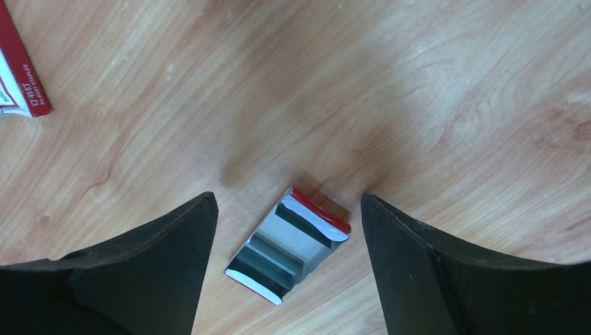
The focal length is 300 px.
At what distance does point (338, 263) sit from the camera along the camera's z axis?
0.17m

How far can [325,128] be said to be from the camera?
138 millimetres

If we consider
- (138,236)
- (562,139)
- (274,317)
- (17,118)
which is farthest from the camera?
(274,317)

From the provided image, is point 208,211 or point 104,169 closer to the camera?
point 208,211

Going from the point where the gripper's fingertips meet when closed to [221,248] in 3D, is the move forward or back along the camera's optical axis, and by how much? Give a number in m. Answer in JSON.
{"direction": "forward", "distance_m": 0.027}

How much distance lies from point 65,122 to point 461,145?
0.646ft

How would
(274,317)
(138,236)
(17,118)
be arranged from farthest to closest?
(274,317)
(17,118)
(138,236)

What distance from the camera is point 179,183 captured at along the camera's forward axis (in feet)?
0.53

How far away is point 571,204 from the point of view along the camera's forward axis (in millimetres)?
137

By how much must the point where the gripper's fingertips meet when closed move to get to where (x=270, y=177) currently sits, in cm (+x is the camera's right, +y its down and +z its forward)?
(-0.5, -1.2, 0.3)

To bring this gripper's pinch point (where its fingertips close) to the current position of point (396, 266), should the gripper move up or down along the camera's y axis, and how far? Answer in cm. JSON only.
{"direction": "down", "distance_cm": 1.7}

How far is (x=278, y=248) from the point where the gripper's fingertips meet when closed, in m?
0.03

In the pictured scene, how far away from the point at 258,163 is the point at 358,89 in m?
0.06

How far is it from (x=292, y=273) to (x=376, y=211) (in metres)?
0.07

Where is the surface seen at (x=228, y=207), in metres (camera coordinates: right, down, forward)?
(-0.035, 0.023, 0.164)

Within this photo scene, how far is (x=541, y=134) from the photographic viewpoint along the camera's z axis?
0.13 meters

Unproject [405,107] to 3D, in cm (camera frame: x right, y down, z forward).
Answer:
(4.9, -2.5, 13.0)

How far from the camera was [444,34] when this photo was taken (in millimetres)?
116

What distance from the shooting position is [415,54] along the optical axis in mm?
120

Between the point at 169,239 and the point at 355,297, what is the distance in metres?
0.13

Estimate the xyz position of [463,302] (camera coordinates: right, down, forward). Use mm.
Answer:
(37, 29, 64)

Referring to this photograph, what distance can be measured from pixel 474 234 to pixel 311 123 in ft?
0.33

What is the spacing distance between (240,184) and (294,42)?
75mm

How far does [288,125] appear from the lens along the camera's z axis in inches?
5.51

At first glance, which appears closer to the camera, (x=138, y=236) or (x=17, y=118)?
(x=138, y=236)

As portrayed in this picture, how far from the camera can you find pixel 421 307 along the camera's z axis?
8.5 cm

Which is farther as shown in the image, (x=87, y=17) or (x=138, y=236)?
(x=87, y=17)
